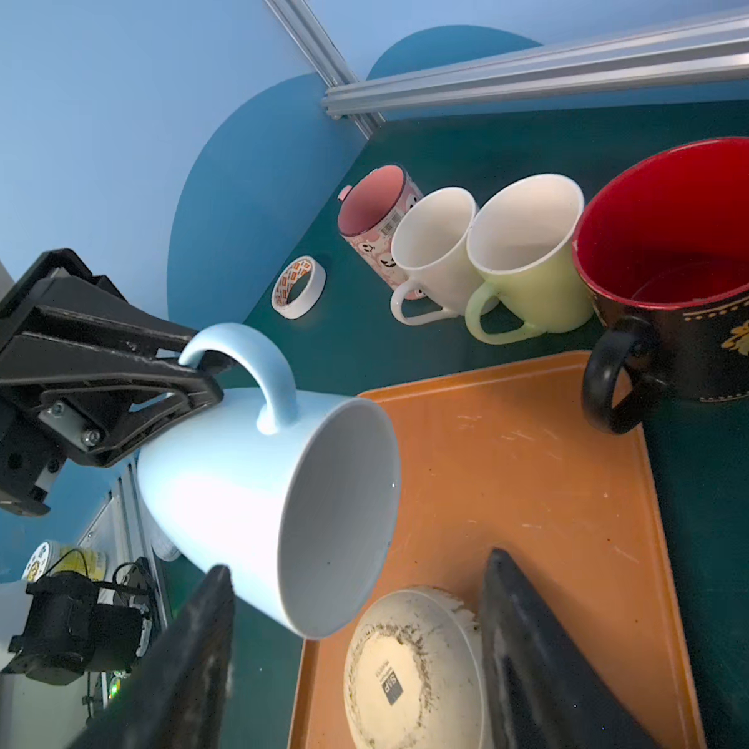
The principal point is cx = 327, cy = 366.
1. Quick one: the white cup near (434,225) relative to the gripper fingertips, in m, axes x right, y down, z forward?
(0.092, -0.151, 0.297)
